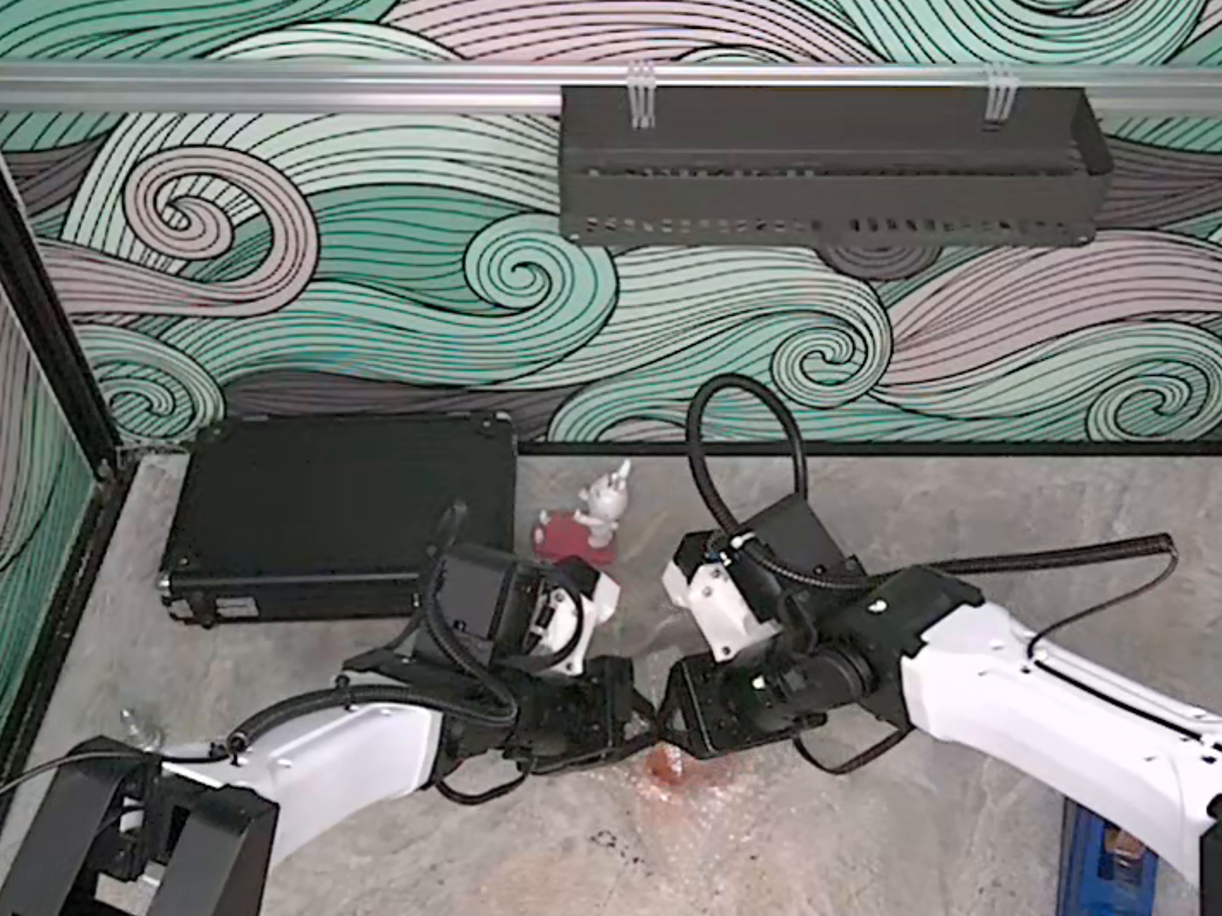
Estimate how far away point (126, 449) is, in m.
1.26
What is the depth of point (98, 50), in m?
0.97
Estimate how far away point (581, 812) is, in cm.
98.3
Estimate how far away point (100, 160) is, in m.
1.04
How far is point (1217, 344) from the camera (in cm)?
119.6
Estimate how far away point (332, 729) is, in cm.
61.2
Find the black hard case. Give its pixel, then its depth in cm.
(265, 525), 116.3 cm
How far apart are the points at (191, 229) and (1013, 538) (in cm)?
79.0
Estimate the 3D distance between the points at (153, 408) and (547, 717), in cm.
65.3
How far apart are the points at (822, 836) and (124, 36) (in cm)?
81.6
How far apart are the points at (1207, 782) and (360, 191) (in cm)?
81.9
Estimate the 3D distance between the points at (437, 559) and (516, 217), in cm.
43.2
